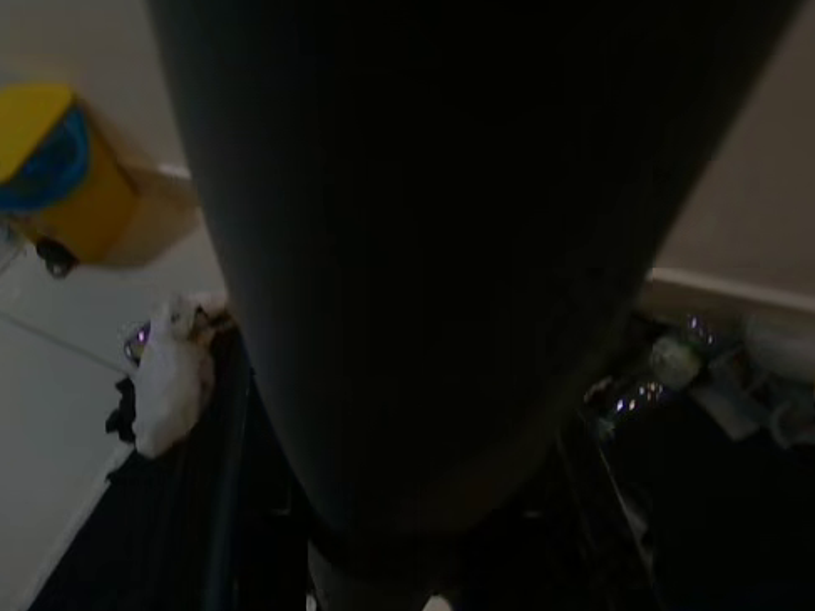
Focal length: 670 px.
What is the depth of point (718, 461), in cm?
57.4
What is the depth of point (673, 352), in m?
0.604
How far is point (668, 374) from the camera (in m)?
0.603
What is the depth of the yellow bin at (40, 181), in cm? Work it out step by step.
True size ≈ 16.1 cm
Edges: (10, 215), (91, 126)
Size in the image = sqrt((91 - 10)^2 + (215 - 126)^2) = 120 px
Depth = focal length * true size / size in the image = 670 * 16.1 / 120 = 89.9 cm
